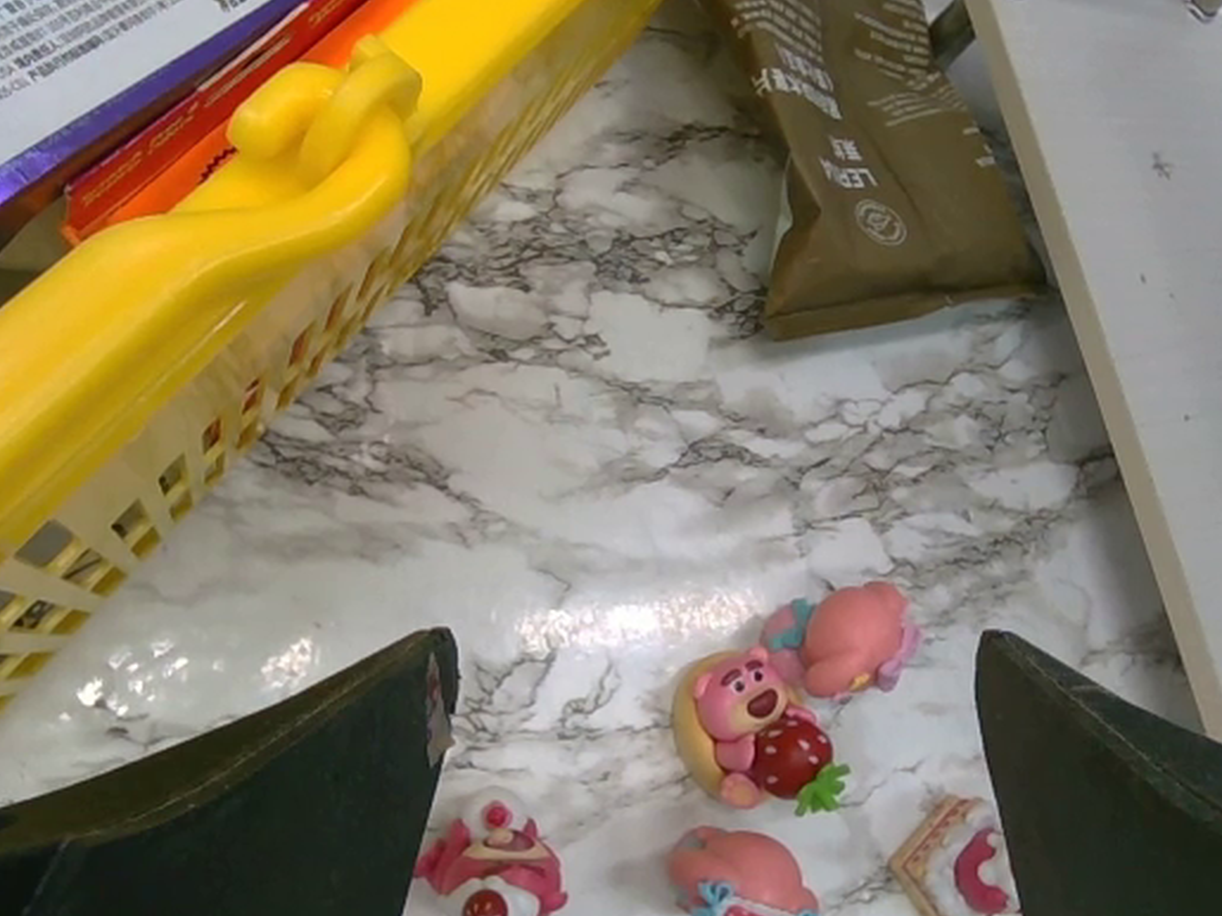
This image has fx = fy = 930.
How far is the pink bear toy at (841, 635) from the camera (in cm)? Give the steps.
Physical span ≈ 4.0 cm
Edges: (832, 594), (853, 691)
Span in pixels = √((853 − 832)² + (691 − 594)²) = 99 px
Depth = focal length × physical span / span in pixels = 930 × 4.0 / 99 = 37.6 cm
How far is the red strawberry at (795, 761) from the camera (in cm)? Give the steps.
Physical span ≈ 3.7 cm
Edges: (758, 734), (838, 793)
Span in pixels = √((838 − 758)² + (793 − 734)²) = 99 px
Depth = focal length × physical span / span in pixels = 930 × 3.7 / 99 = 34.8 cm
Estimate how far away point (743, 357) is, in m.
0.43
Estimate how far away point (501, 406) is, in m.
0.38
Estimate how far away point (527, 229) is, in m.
0.40
